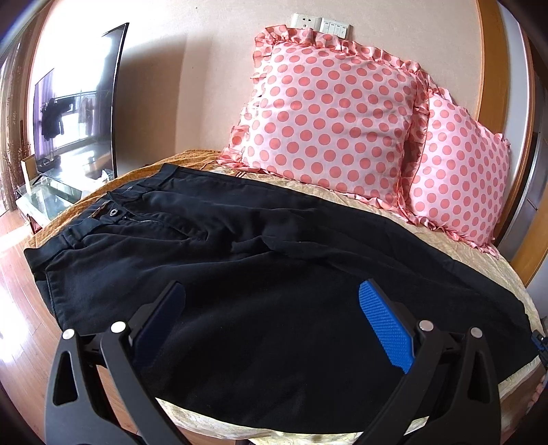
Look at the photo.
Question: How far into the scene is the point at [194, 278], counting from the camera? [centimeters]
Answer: 18.5 centimeters.

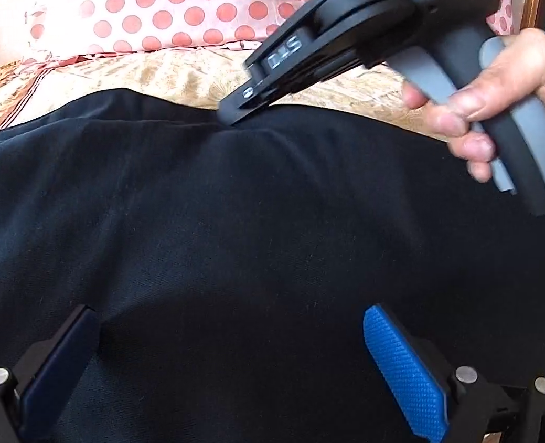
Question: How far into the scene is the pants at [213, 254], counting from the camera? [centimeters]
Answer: 13.8 centimeters.

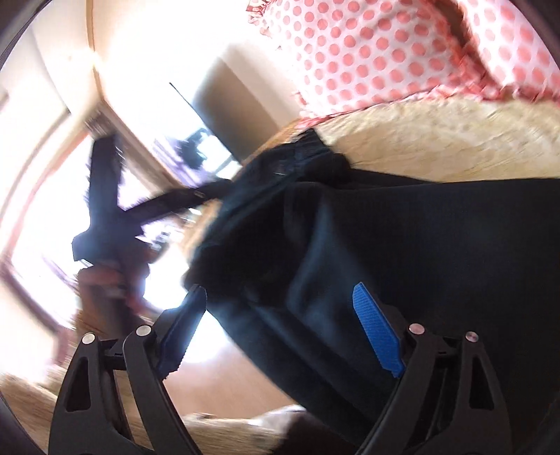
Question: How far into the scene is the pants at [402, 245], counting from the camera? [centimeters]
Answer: 13.4 centimeters.

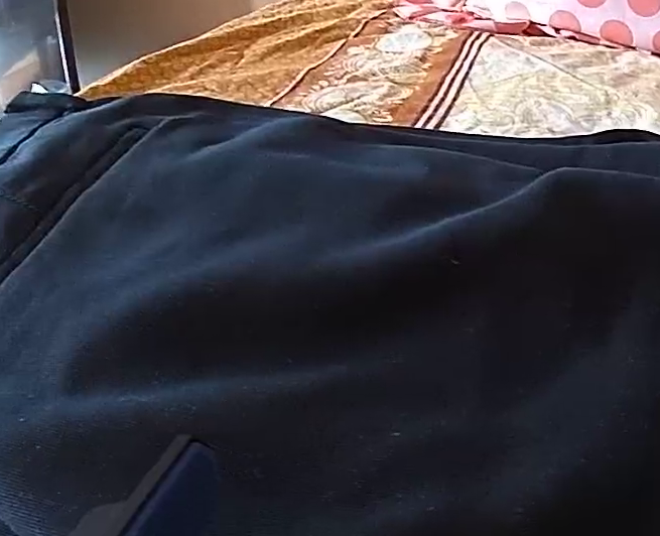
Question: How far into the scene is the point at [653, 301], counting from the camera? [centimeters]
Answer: 17.9 centimeters.

